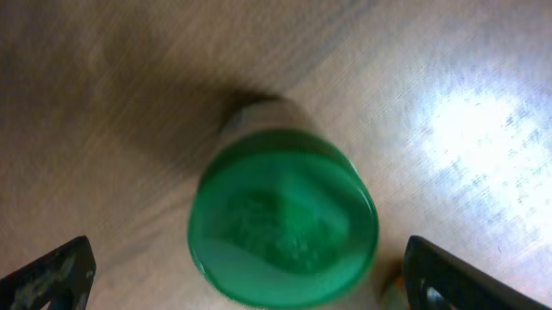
remaining fingertip advance to the lid located at (281, 219), in mm? Number only. If it isn't there, say absent. 6
